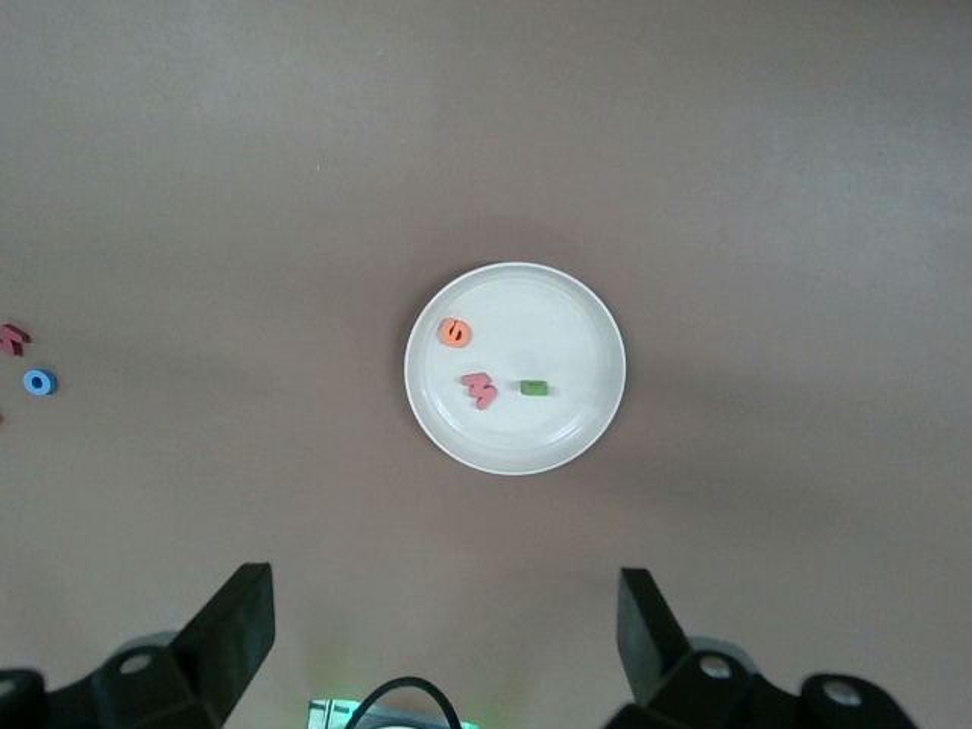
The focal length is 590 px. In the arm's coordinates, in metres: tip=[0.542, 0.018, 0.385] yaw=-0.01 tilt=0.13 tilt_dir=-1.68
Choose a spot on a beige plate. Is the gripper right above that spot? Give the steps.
Beige plate: pixel (562, 327)
Spot straight below the gripper: (478, 328)
Gap right in the picture ≈ 0.076 m
Gap up in the picture ≈ 0.001 m
Picture right, in the arm's axes = (cos(yaw), sin(yaw)) = (cos(-0.01), sin(-0.01)) = (1.000, -0.010)
Picture up, in the arm's axes = (-sin(yaw), cos(yaw)) = (0.010, 1.000)
Move = gap right × picture right + gap up × picture up = 0.076 × (1.000, -0.010) + 0.001 × (0.010, 1.000) = (0.076, 0.000) m
Target = tip + move = (0.542, 0.018) + (0.076, 0.000) = (0.618, 0.018) m
Length of the move = √(0.076² + 0.000²) = 0.076 m
Lined up (within 0.02 m)? 0.076 ≥ 0.02, so no
